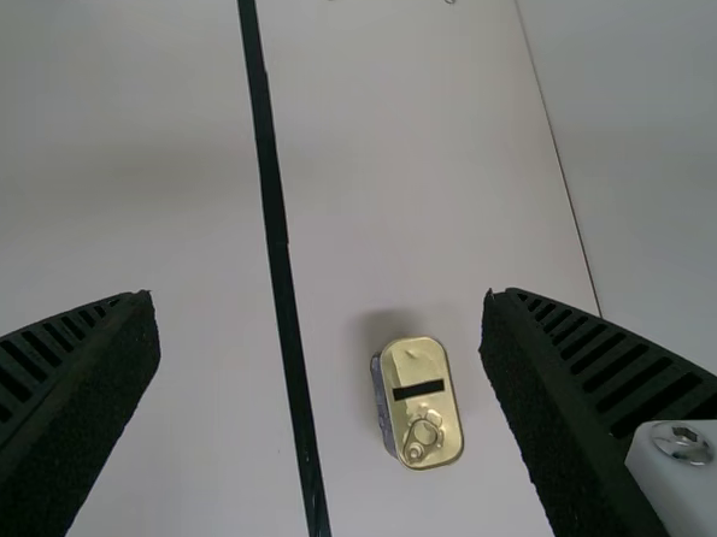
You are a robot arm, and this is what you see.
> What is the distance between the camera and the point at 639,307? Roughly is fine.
44cm.
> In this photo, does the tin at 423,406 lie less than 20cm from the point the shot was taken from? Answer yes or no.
No.
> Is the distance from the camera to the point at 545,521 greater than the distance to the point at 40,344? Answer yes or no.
Yes.
